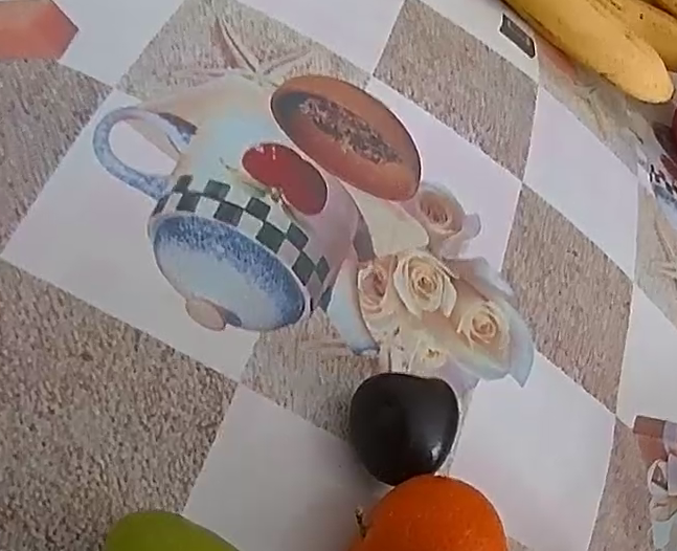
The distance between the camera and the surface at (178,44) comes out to 7.4 inches.
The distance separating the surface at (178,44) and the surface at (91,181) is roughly 2.3 inches.
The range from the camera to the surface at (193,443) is 5.6 inches.
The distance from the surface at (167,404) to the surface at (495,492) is 4.0 inches.
